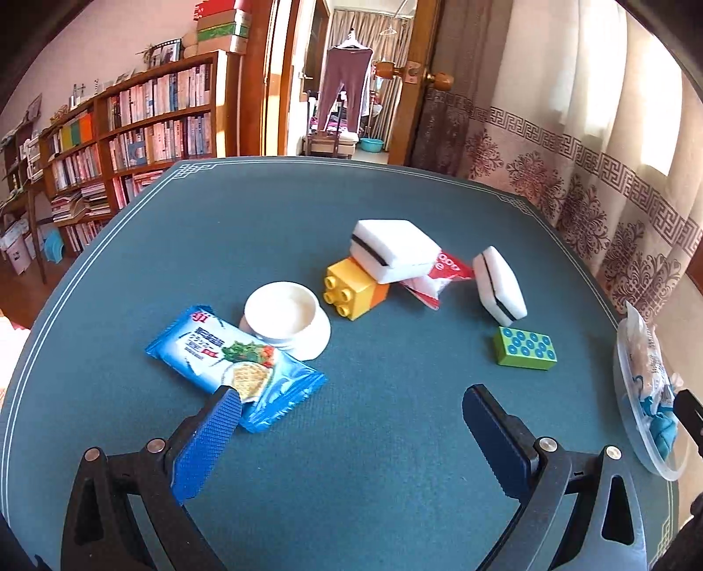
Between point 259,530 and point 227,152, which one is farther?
point 227,152

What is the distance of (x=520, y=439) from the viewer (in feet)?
0.217

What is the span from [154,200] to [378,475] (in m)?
0.448

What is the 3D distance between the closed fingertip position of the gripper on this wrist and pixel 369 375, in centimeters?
4.9

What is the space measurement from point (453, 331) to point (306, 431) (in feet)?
0.457

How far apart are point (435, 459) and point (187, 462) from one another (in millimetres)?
136

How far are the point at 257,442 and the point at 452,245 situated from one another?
28.5 centimetres

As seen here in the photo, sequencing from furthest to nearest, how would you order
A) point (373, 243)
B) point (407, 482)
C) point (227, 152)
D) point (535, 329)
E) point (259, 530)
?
point (227, 152), point (535, 329), point (373, 243), point (407, 482), point (259, 530)

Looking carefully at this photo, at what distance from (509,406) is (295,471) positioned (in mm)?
154

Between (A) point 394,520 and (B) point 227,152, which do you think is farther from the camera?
(B) point 227,152

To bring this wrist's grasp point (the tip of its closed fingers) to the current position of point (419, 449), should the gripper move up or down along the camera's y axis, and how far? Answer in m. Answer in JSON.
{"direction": "down", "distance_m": 0.050}

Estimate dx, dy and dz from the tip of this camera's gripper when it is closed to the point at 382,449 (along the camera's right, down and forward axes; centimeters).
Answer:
(1.7, 4.8, 1.3)

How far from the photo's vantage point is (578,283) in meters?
0.306

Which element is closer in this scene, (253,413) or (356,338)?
(253,413)

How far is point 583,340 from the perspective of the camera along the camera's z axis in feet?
0.742

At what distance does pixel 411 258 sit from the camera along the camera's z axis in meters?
0.181

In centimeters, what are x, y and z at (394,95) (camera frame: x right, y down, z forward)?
(59.3, -314.0, 302.3)

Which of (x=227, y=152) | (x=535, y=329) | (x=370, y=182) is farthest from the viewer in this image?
(x=227, y=152)

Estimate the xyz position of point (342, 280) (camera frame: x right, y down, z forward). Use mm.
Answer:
(-8, -20, 189)

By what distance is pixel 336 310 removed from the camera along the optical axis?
212 millimetres

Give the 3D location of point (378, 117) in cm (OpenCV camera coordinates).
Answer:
(37.3, -290.6, 333.4)

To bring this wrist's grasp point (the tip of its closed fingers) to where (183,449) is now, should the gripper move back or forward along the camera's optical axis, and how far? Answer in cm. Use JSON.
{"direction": "back", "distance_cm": 6.8}

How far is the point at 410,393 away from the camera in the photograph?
6.74 inches

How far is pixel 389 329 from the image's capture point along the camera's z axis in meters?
0.206

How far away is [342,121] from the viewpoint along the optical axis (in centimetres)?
238.3

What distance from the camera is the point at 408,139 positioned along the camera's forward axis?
1.706 feet

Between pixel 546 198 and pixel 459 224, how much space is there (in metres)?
0.311
